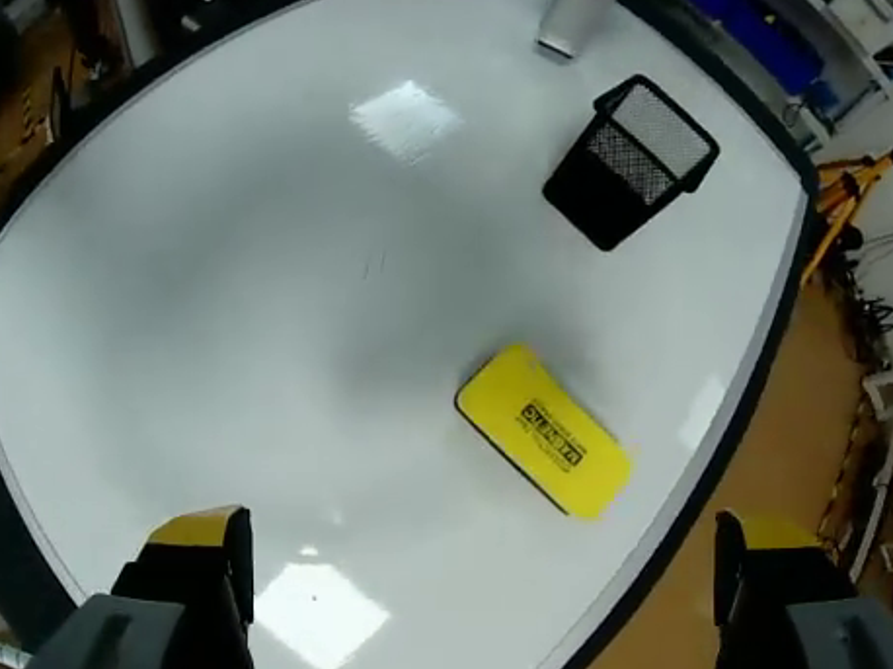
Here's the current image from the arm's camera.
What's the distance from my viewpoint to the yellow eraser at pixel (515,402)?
22.5 cm
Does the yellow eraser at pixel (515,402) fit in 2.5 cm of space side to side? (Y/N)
N
